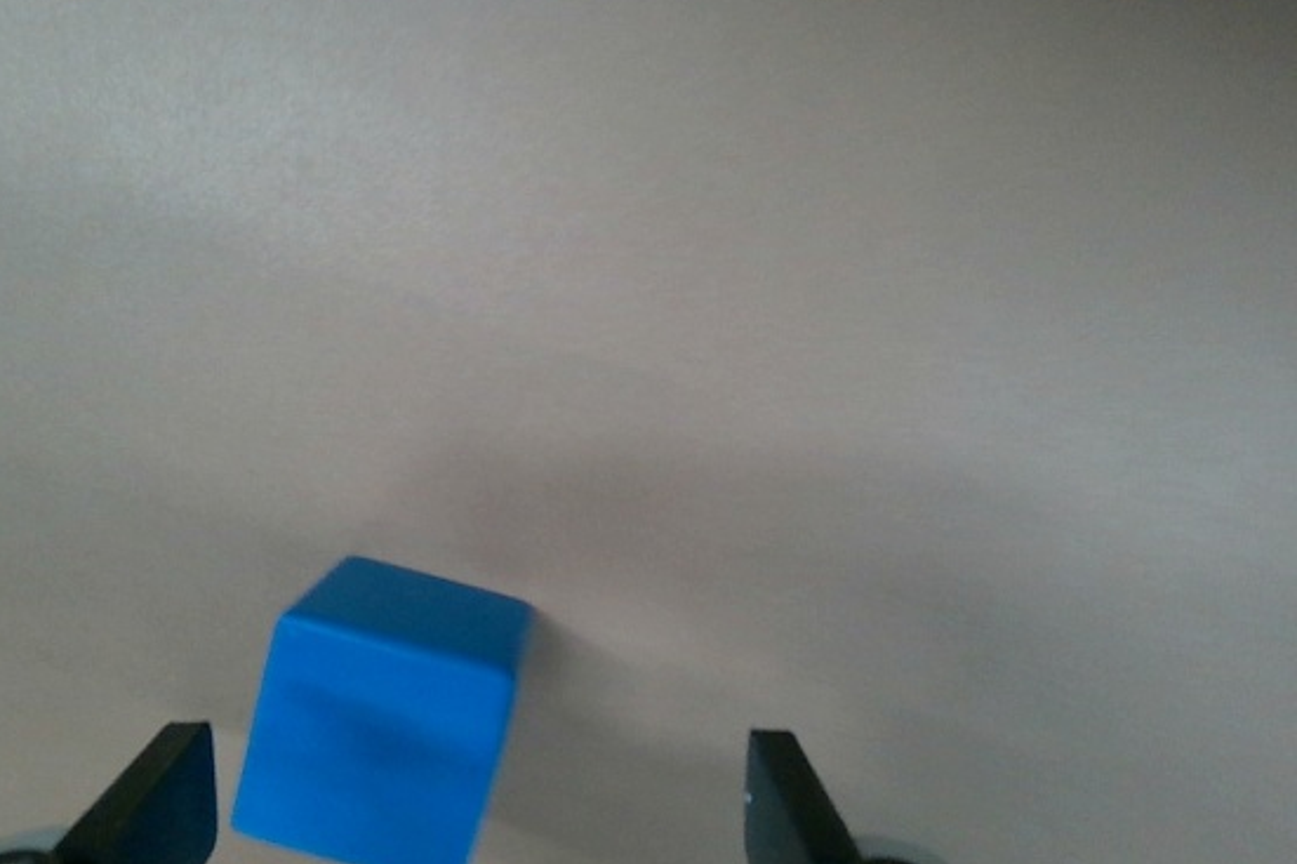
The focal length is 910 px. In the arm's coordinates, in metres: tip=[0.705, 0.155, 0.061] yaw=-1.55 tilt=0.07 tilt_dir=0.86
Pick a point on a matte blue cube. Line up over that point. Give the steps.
Matte blue cube: pixel (389, 681)
Spot straight below the gripper: (497, 723)
Error right in the image: about -0.021 m
Error up in the image: about 0.008 m
Image right, in the arm's axes = (cos(yaw), sin(yaw)) = (cos(-1.55), sin(-1.55)) = (0.021, -1.000)
Image up, in the arm's axes = (-sin(yaw), cos(yaw)) = (1.000, 0.021)
Move = error right * image right + error up * image up = -0.021 * (0.021, -1.000) + 0.008 * (1.000, 0.021) = (0.008, 0.021) m
Goal = tip + move = (0.705, 0.155) + (0.008, 0.021) = (0.713, 0.176) m
Distance to move = sqrt(0.008^2 + 0.021^2) = 0.022 m
Already lined up (within 0.02 m)? 0.022 >= 0.02, so no
